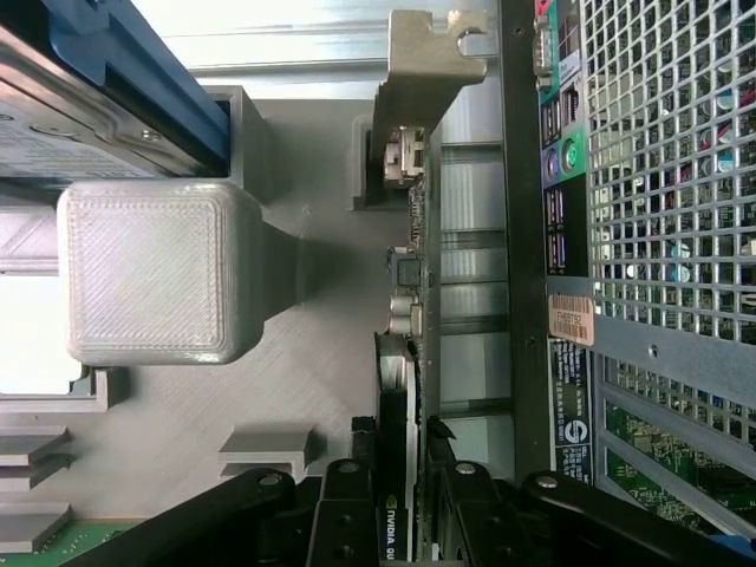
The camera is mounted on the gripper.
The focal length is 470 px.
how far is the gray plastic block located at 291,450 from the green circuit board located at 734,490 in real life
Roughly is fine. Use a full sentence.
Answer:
The distance of the green circuit board located at 734,490 from the gray plastic block located at 291,450 is about 0.20 m.
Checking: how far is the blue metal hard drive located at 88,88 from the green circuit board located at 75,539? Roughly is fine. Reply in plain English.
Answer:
Straight-line distance, the blue metal hard drive located at 88,88 to the green circuit board located at 75,539: 0.20 m.
